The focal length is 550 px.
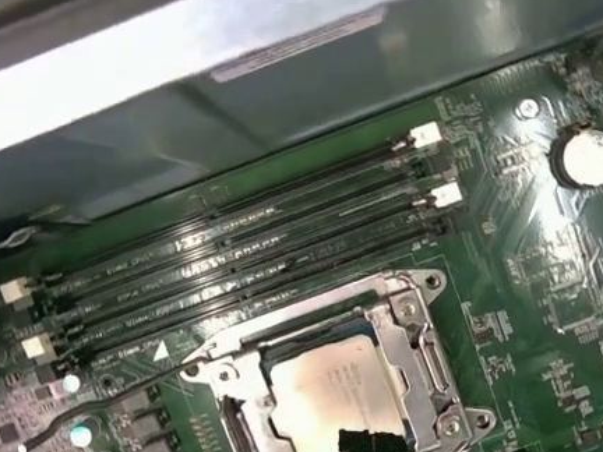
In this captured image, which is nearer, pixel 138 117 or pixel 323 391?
pixel 138 117

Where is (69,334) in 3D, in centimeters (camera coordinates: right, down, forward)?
(-8.4, 3.9, 20.4)

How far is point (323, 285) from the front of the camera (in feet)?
0.666

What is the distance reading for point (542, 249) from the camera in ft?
0.651

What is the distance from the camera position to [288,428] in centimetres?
20.1

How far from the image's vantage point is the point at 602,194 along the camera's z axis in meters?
0.196

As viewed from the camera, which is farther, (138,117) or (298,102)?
(298,102)

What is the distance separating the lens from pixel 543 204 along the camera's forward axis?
198 millimetres

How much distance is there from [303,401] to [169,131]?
11.7 centimetres

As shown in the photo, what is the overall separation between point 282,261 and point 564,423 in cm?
12.4

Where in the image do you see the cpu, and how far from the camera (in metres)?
(339, 391), 0.198 metres

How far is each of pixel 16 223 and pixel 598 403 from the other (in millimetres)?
217

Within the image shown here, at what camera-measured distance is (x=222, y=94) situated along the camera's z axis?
10.7 cm

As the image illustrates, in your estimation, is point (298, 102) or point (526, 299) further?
point (526, 299)

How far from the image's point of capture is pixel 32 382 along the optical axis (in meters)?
0.215

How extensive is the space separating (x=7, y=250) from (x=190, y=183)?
71mm

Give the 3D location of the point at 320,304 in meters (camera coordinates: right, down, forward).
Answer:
(0.007, 0.029, 0.202)

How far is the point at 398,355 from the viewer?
19.7 centimetres
